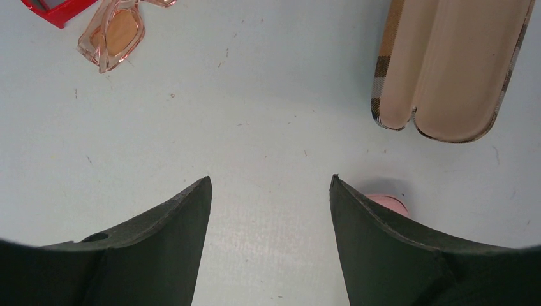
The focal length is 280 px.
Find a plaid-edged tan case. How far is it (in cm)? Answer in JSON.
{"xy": [452, 41], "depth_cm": 23.2}
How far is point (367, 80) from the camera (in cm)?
25.8
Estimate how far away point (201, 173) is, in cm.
28.1
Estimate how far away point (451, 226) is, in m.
0.27
